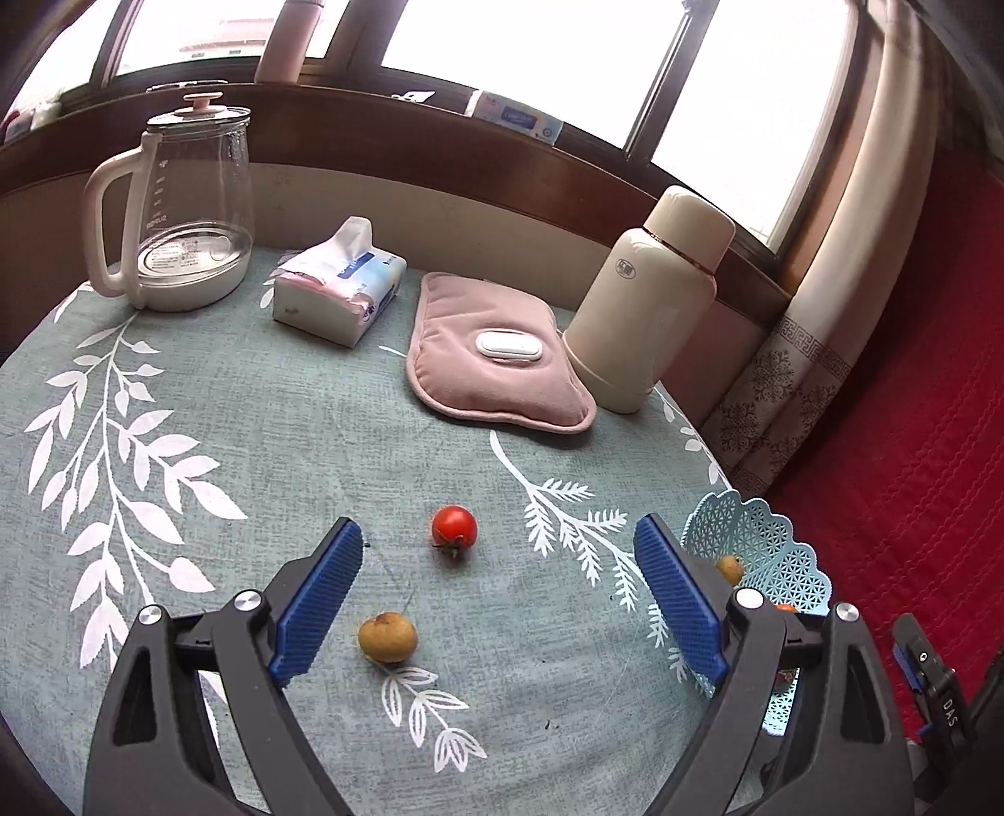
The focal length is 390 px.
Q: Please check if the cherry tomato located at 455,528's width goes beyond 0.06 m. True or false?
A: false
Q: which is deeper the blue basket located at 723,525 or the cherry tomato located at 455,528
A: the blue basket
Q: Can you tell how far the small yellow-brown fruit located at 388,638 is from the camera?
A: 15.2 cm
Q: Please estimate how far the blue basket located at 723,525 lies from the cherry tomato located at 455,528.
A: 23.7 cm
